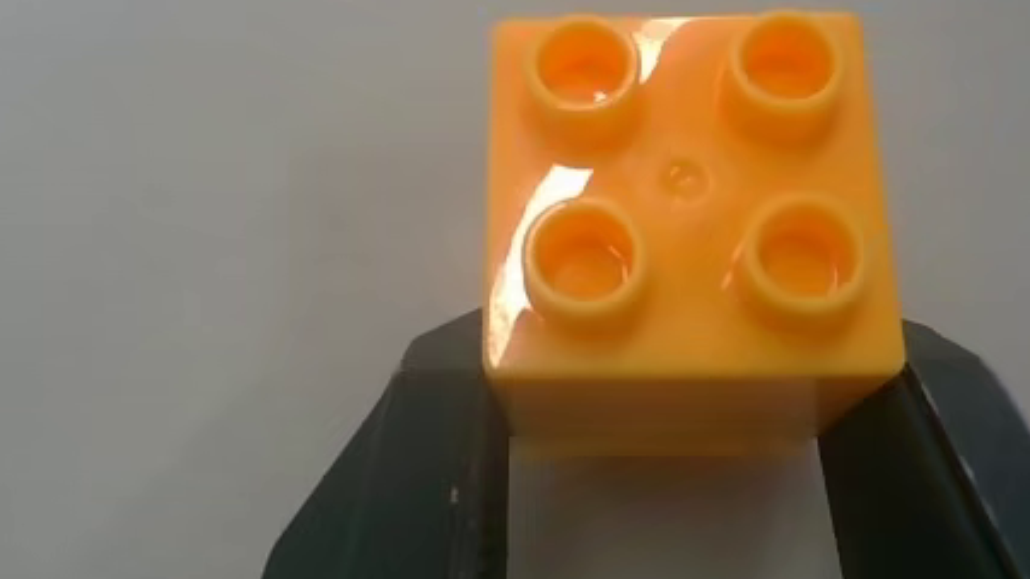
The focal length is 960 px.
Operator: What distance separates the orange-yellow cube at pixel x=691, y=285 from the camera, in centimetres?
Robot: 7.9cm.
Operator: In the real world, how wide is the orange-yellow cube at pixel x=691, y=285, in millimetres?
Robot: 33mm.
